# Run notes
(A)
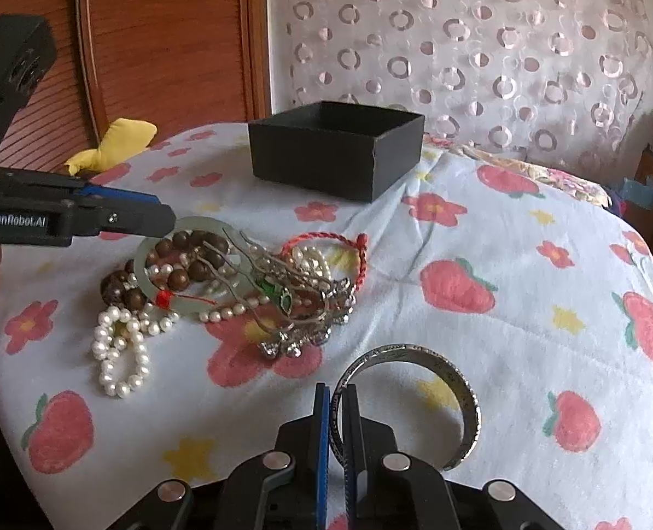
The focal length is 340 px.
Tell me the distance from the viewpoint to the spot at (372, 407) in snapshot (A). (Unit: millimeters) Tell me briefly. It's about 133mm away.
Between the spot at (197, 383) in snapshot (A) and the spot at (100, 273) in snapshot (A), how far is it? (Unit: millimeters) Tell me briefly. approx 140mm
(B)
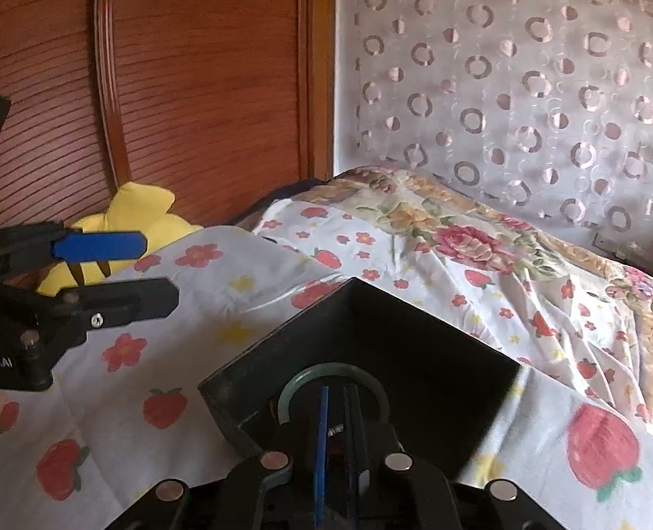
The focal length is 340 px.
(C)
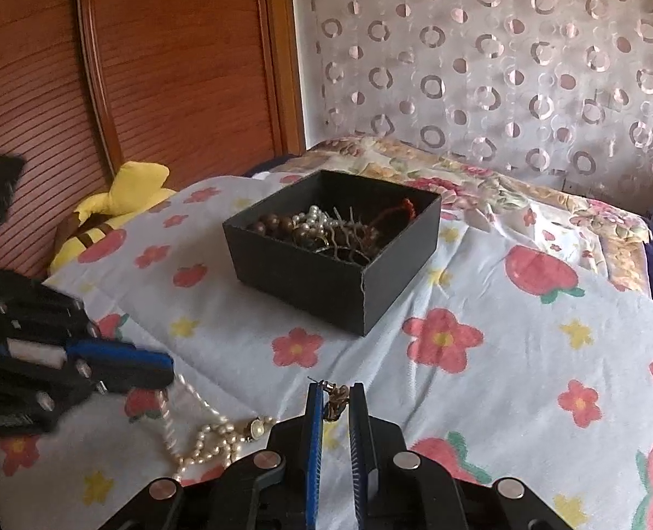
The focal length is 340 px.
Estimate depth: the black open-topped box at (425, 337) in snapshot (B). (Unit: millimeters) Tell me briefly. The black open-topped box at (425, 337) in snapshot (B) sits about 200mm away.
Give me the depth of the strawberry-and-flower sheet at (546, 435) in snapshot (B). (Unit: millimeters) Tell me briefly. That's 176mm.
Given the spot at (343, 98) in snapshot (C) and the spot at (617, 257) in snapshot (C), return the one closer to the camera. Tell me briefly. The spot at (617, 257) in snapshot (C).
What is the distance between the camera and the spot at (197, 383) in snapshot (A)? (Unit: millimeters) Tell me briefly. About 143mm.
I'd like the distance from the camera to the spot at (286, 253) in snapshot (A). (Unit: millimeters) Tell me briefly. 204mm from the camera.
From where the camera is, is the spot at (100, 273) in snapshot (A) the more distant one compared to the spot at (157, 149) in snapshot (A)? no
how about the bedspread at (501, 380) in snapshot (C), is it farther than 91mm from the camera yes
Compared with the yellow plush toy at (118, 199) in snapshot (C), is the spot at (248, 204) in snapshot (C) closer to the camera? yes
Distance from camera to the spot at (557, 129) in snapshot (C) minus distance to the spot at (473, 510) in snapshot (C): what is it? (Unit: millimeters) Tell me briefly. About 1400mm.
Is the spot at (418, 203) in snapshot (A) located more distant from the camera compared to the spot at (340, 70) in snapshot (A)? no
